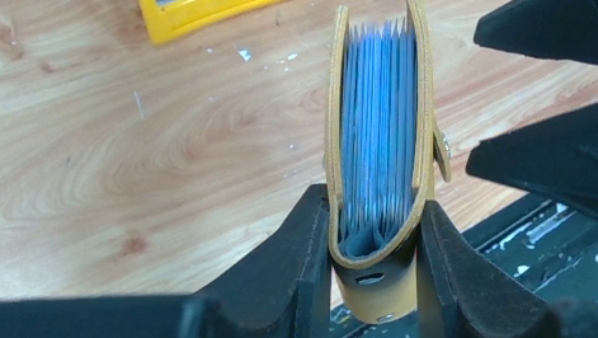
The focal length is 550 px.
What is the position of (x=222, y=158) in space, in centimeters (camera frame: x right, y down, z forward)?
(-5.9, -0.9, 45.1)

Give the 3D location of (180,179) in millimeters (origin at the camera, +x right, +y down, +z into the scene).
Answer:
(-88, 7, 439)

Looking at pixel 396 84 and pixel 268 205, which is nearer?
pixel 396 84

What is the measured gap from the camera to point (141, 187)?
1.408 feet

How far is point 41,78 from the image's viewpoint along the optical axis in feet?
1.362

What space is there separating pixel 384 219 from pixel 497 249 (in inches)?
17.64

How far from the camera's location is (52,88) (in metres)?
0.416

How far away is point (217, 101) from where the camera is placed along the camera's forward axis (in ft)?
1.489

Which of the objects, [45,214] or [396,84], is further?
[45,214]

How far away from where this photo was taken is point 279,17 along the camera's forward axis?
47.9cm

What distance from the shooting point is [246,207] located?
1.487ft

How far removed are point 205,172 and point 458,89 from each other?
262 millimetres

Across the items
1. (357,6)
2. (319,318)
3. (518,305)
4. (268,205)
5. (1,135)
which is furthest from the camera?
(357,6)

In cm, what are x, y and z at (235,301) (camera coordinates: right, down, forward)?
(-0.8, 1.8, 7.9)

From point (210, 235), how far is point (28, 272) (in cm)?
12.0

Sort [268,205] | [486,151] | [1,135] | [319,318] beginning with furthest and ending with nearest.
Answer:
1. [268,205]
2. [1,135]
3. [486,151]
4. [319,318]

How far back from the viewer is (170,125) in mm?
440

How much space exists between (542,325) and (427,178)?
0.272 ft

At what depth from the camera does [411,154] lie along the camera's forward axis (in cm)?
12.4

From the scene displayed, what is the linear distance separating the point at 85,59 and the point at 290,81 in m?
0.157

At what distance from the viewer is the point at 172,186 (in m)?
0.437

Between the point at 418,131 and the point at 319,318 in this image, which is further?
the point at 418,131

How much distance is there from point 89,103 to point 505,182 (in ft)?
1.109
